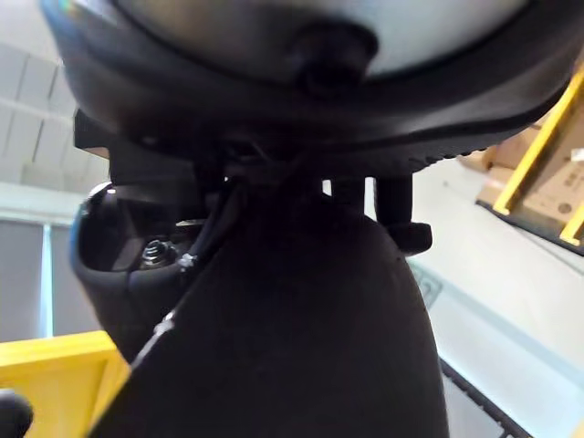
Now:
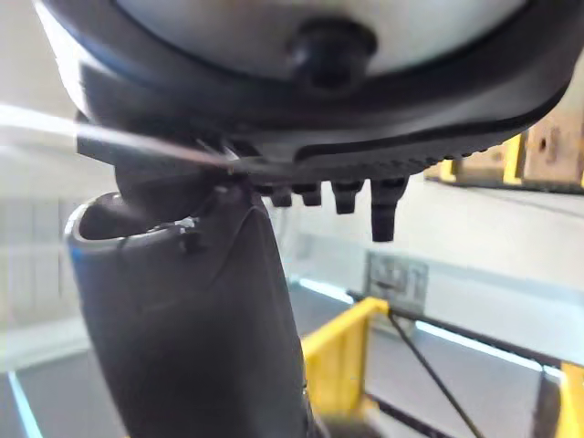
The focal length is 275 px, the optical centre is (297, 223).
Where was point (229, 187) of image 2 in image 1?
moved
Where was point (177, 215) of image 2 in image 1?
moved
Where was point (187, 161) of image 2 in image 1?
moved
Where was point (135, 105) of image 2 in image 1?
on the gripper
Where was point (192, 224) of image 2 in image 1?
moved
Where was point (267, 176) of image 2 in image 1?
on the gripper
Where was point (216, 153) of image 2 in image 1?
moved
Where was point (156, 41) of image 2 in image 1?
on the gripper
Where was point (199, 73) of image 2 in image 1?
on the gripper
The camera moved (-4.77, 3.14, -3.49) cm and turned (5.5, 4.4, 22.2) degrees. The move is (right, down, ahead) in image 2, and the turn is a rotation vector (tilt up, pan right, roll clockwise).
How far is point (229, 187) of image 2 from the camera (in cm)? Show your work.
In image 1: it moved, so can't triangulate
Estimated depth ≈ 6.4 cm
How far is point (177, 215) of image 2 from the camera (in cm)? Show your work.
In image 1: it moved, so can't triangulate
Estimated depth ≈ 6.5 cm
